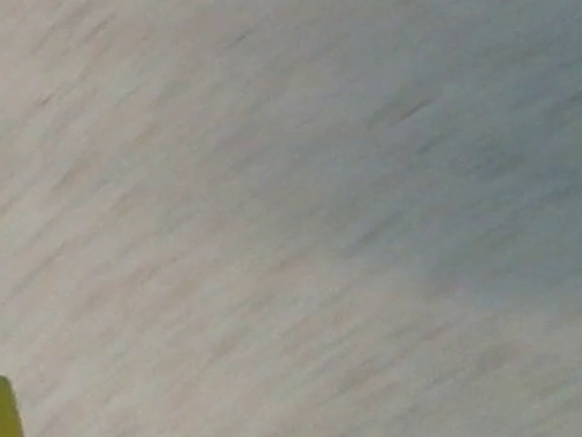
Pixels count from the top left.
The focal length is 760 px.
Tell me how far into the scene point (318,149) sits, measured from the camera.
207 millimeters
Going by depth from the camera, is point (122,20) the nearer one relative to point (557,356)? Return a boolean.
False
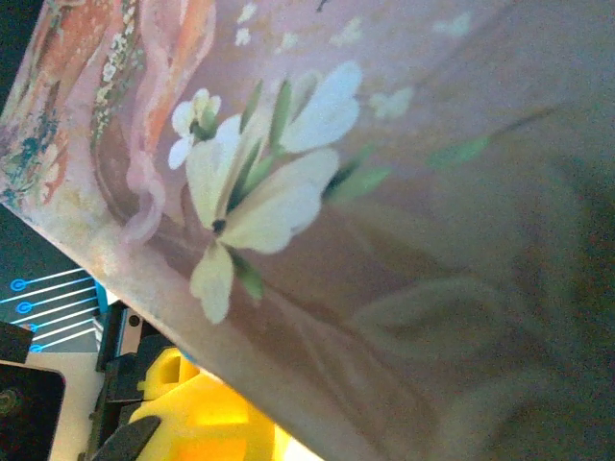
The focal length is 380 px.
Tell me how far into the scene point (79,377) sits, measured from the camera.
157 millimeters
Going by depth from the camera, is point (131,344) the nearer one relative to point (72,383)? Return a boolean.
False
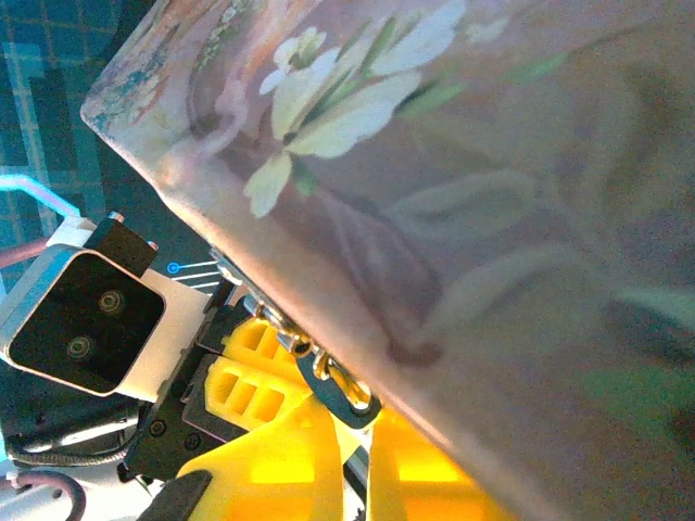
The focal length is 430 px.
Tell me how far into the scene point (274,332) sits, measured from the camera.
155 millimeters
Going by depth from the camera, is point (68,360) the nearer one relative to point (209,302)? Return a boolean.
True
